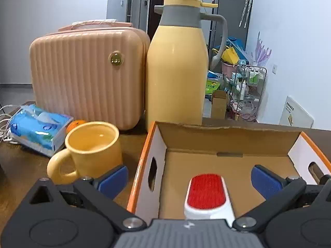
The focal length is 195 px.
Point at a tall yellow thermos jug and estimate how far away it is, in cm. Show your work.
Position in the image: (176, 67)
Opposite edges: (146, 60), (208, 70)
Span in the image = √((208 - 146)² + (70 - 60)²) = 63 px
Actual span ≈ 13.2 cm
Distance = focal length × actual span / span in the image = 195 × 13.2 / 63 = 40.9 cm
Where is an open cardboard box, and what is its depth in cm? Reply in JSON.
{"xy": [230, 136], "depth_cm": 39.2}
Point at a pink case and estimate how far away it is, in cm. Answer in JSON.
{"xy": [87, 70], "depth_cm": 36.5}
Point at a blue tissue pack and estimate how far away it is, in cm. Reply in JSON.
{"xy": [39, 128], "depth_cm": 30.7}
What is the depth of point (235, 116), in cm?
215.6
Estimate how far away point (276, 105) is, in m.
1.656
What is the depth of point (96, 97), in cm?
39.4
